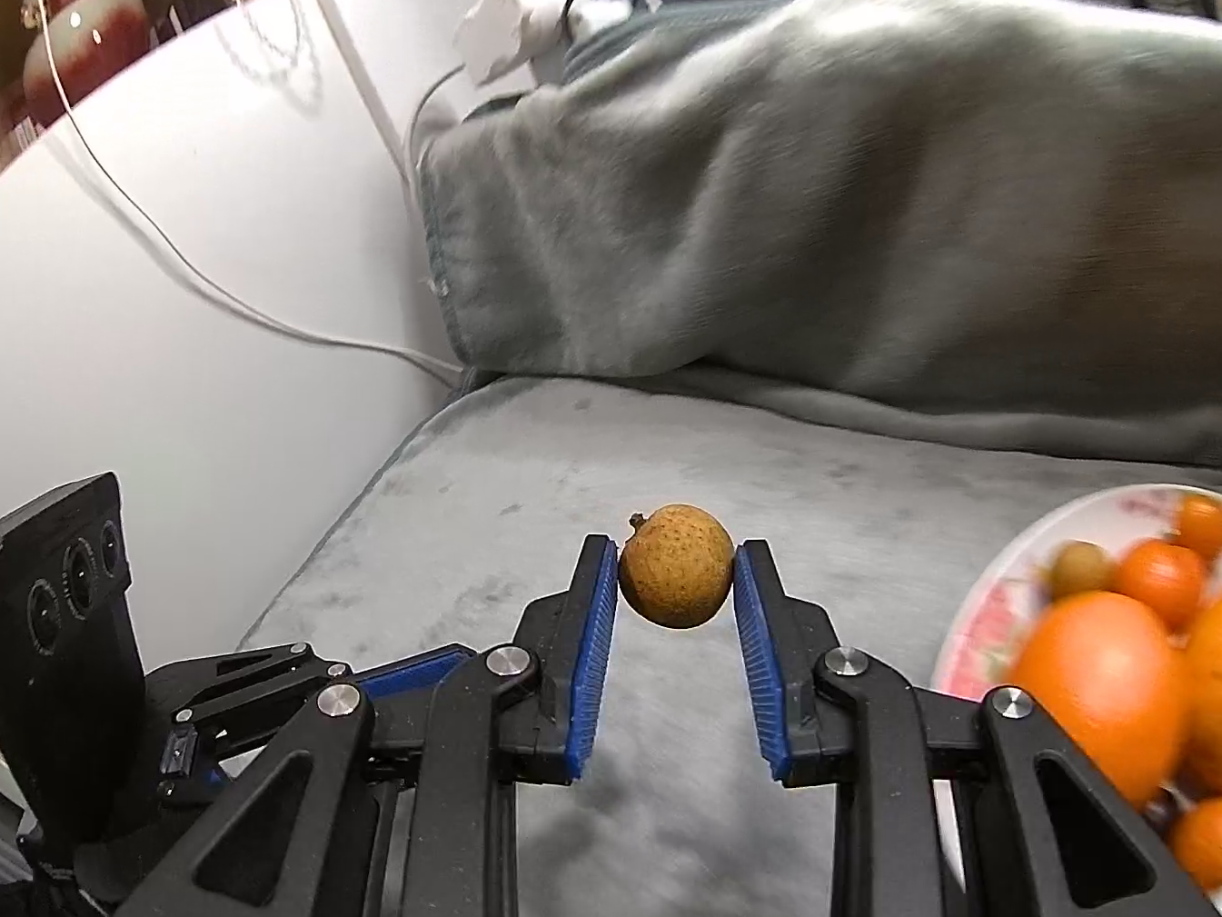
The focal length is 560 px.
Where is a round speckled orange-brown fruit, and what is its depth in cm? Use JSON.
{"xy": [677, 554], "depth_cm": 12.4}
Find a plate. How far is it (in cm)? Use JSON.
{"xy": [995, 620], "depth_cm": 15.9}
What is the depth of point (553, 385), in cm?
41.0
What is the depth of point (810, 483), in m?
0.266
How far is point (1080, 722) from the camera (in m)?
0.097
